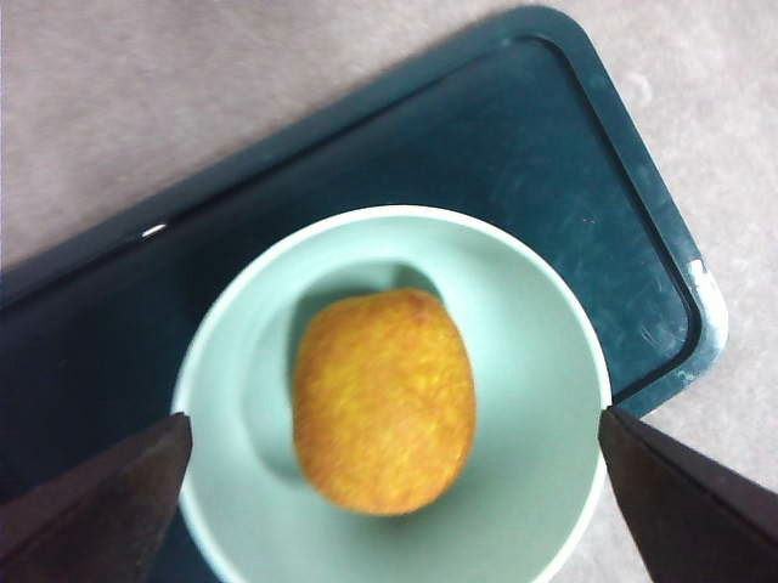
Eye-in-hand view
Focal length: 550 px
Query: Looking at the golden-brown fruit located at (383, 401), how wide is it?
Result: About 0.058 m, judging by the image.
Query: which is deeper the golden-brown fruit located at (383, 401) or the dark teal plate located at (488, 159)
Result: That would be the dark teal plate.
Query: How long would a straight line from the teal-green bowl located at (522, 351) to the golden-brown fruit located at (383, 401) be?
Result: My estimate is 0.056 m.
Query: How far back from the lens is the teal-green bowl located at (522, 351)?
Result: Approximately 0.187 m.
